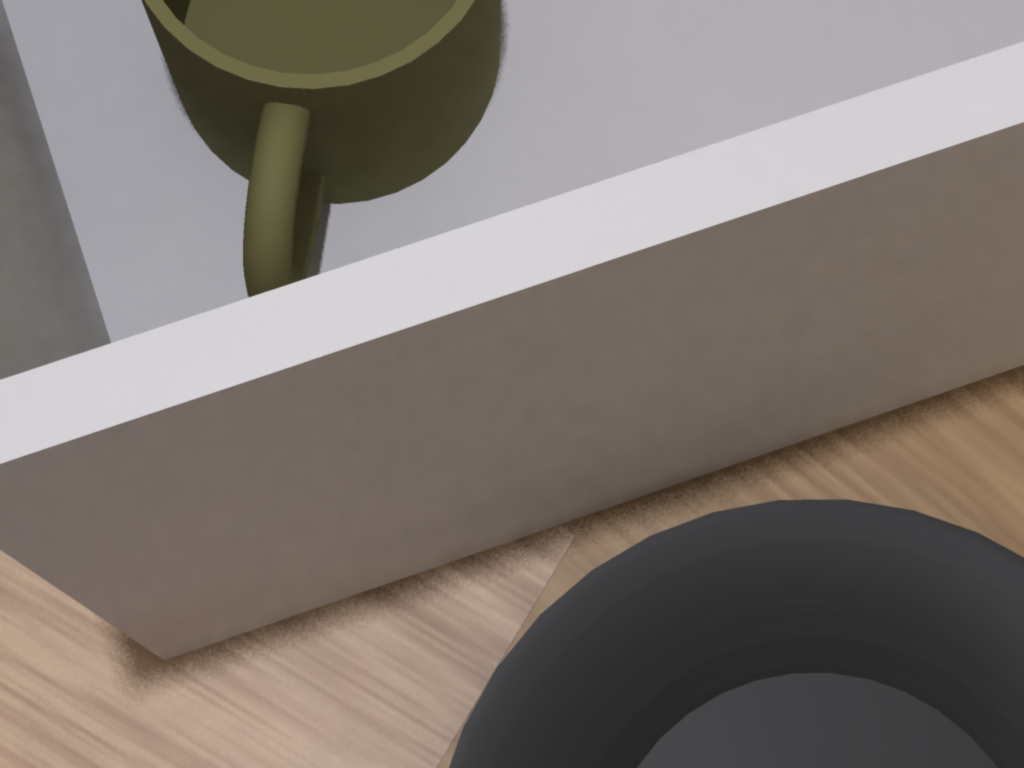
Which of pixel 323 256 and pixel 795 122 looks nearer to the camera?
pixel 795 122

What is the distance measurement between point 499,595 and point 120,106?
143mm

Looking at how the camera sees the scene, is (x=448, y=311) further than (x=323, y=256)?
No

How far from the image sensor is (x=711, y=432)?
44.7cm

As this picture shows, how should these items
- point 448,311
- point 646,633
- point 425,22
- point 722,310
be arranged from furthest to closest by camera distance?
point 425,22 → point 646,633 → point 722,310 → point 448,311

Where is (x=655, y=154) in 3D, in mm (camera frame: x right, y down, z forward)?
(33, -53, 515)

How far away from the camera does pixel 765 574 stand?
486 mm

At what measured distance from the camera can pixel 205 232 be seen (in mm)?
510

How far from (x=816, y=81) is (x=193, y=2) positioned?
0.146m

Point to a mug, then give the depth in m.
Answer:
(334, 113), 0.452 m

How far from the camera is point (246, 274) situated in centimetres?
45.2

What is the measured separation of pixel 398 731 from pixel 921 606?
0.386 ft

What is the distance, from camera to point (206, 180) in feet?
1.681

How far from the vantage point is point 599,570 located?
0.482 m

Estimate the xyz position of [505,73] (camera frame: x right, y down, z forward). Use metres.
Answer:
(-0.002, -0.072, 0.519)

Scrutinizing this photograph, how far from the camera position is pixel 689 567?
0.484 meters

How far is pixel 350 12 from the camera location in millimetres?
517

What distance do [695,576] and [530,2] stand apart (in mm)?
141
